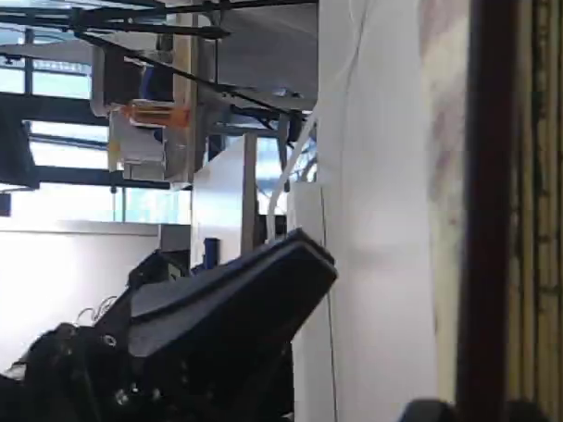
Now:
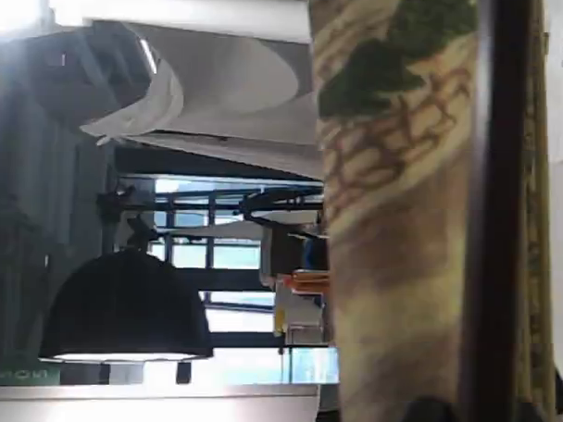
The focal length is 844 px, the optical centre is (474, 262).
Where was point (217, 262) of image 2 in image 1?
[37, 89]
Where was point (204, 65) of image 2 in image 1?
out of view
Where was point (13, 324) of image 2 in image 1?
out of view
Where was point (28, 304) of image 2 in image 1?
out of view
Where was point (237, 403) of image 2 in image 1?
[64, 241]
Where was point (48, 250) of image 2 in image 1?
out of view
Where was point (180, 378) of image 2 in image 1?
out of view
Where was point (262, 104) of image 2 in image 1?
out of view
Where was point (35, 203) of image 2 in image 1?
out of view
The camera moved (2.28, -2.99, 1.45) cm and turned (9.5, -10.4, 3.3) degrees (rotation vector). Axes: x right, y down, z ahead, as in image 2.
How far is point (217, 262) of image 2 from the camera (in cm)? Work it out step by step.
Match in image 1: (37, 89)
Lens distortion: small
Corrected for the turn = (37, 89) rotated by (-9.5, 10.4, -3.3) degrees = (218, 258)
Shift in y = 258 - 262 = -4 px, too small to triangulate
Depth ≈ 484.1 cm
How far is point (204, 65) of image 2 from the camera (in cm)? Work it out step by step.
Match in image 1: out of view, so can't triangulate
Depth ≈ 273.5 cm
